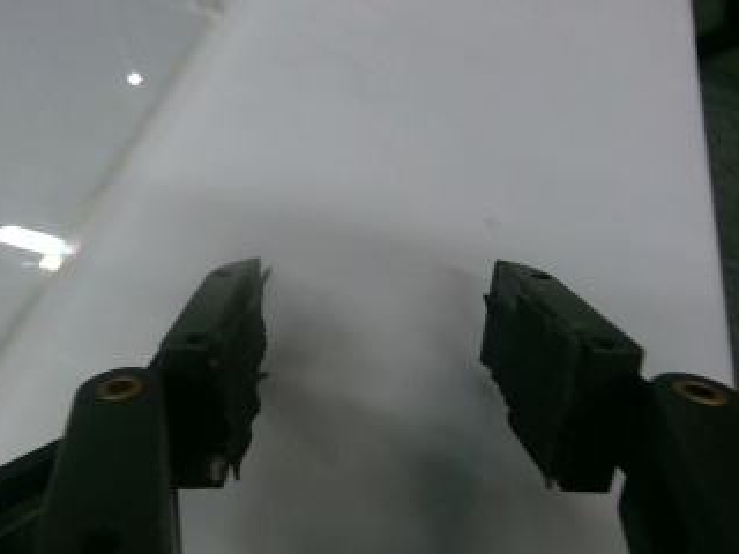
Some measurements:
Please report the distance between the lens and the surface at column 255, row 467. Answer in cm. Approx. 10.6 cm
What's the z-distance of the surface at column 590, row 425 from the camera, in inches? Approx. 2.9 in
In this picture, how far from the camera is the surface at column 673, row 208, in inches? Approx. 6.0 in
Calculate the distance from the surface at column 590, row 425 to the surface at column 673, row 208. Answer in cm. Approx. 10.4 cm
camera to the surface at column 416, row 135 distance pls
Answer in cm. Approx. 15.3 cm
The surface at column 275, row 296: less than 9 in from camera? Yep
